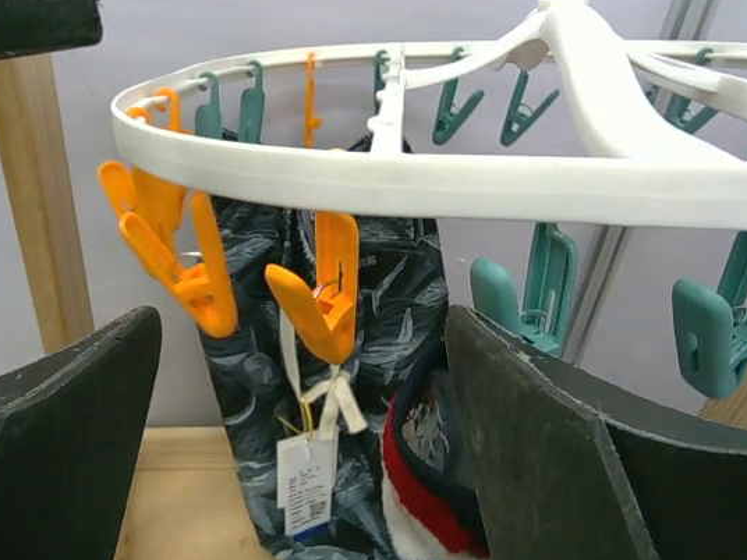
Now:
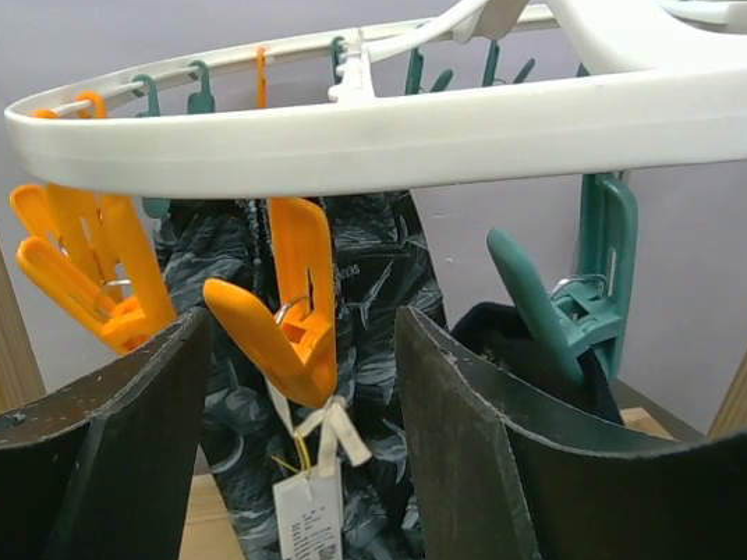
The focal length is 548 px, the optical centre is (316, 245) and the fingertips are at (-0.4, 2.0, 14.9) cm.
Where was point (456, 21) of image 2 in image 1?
[482, 65]
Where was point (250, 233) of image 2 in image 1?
[283, 218]
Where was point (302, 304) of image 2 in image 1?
[333, 286]
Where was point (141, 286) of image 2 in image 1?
[208, 258]
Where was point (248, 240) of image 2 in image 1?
[281, 224]
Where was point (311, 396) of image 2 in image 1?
[333, 356]
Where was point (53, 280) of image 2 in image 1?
[144, 248]
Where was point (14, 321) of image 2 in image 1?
[79, 270]
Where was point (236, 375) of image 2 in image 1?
[255, 341]
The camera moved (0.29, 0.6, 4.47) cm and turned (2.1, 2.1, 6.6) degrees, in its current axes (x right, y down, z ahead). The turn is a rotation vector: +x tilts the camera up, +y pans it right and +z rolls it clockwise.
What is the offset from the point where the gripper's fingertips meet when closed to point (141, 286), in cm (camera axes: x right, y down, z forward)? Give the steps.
Match in image 1: (208, 258)
Lens distortion: small
Corrected for the turn = (208, 258) rotated by (-2.1, -2.1, -6.6) degrees = (190, 292)
Parallax in x = 190 - 141 = 49 px
Pixels from centre = 190 - 316 = -126 px
Depth = (focal length * move right - pixels from centre * move ahead) / parallax = (548 * 0.29 - (-126) * 4.47) / 49 = (158.92 - (-563.22)) / 49 = 722.14 / 49 = 14.7 cm
Right of the camera = (x - centre x) * depth / focal length = (141 - 316) * 14.7 / 548 = -4.7 cm
Down from the camera = (y - centre y) * depth / focal length = (286 - 245) * 14.7 / 548 = 1.1 cm
Offset = (right, down, depth) - fingertips = (-4.7, 1.1, 14.7) - (-0.4, 2.0, 14.9) = (-4.3, -0.9, -0.2) cm
Between the fingers? maybe
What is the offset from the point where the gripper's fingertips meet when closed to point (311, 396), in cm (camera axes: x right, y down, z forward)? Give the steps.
Match in image 1: (333, 356)
Lens distortion: small
Corrected for the turn = (333, 356) rotated by (-2.1, -2.1, -6.6) degrees = (327, 375)
Parallax in y = 375 - 396 = -21 px
Pixels from centre = 375 - 245 = 130 px
Depth = (focal length * move down - pixels from centre * move ahead) / parallax = (548 * 0.6 - 130 * 4.47) / (-21) = (328.8 - 581.1) / (-21) = -252.3 / (-21) = 12.0 cm
Right of the camera = (x - centre x) * depth / focal length = (311 - 316) * 12.0 / 548 = -0.1 cm
Down from the camera = (y - centre y) * depth / focal length = (396 - 245) * 12.0 / 548 = 3.3 cm
Offset = (right, down, depth) - fingertips = (-0.1, 3.3, 12.0) - (-0.4, 2.0, 14.9) = (0.3, 1.3, -2.9) cm
Between the fingers? maybe
